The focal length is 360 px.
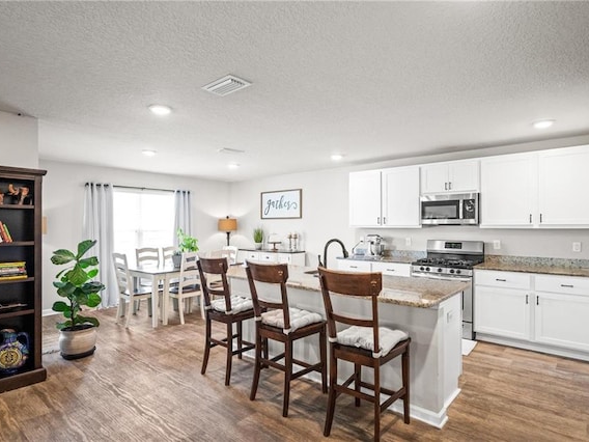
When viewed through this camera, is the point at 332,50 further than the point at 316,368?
No

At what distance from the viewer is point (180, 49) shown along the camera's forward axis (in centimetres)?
213

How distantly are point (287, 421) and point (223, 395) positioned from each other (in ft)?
2.16

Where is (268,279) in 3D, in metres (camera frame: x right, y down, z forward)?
(-0.19, 0.43, 2.66)

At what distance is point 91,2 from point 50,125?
2.53 m

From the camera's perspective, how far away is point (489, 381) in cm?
316

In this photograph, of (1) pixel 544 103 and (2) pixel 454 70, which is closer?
(2) pixel 454 70

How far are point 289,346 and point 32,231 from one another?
2630 millimetres

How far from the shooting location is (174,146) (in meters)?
4.72

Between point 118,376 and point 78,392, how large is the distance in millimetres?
370

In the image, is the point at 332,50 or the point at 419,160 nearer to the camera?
the point at 332,50

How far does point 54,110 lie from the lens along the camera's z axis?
10.6ft

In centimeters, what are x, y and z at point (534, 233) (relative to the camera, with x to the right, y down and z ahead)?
(293, 16, 437)

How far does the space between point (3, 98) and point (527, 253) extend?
18.3 ft

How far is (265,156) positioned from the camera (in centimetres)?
531

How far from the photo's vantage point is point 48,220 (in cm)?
567

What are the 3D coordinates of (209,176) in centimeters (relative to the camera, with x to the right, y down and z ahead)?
(-174, -91, 750)

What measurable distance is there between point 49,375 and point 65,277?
0.92 m

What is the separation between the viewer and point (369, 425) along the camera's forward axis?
2.45 metres

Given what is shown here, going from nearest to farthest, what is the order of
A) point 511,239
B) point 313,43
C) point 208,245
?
point 313,43
point 511,239
point 208,245

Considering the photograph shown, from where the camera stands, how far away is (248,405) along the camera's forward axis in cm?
277

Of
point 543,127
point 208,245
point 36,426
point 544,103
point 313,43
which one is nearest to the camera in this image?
point 313,43

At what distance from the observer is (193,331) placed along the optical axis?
4.69 meters
